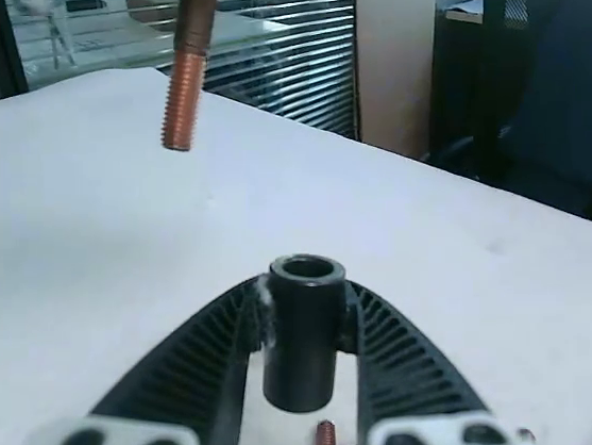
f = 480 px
Along the viewing direction, how far away is the black sleeve at (302, 346) (inches)? Roughly is fine. Write numbers in words.
five inches
How much distance separates the camera from the surface at (407, 218) (inches)? Roughly is fine. Write numbers in words.
sixteen inches
Tell me which of the surface at (290, 388) and the surface at (585, 374) sits nearer to the lens.
the surface at (290, 388)
